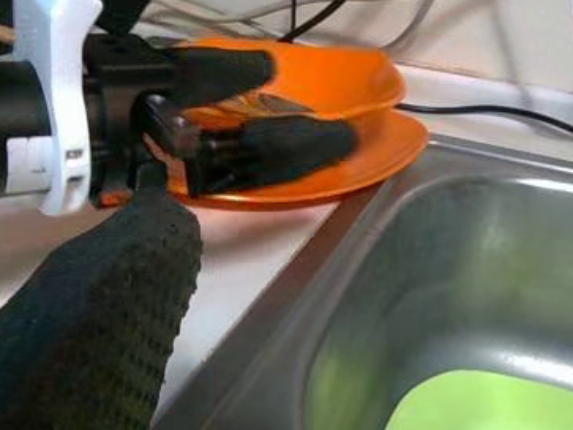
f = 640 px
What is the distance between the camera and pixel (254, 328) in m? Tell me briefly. 0.293 meters, roughly.
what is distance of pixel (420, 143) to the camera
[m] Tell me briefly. The camera is 0.436 meters from pixel (420, 143).
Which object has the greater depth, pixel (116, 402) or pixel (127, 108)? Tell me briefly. The farther one is pixel (127, 108).
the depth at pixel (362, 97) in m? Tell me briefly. Close to 0.456 meters.
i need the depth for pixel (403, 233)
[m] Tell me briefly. 0.412 meters from the camera.
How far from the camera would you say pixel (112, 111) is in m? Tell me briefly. Maybe 0.241 meters.
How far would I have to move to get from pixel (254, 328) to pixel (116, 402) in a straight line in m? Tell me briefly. 0.219 meters or so.
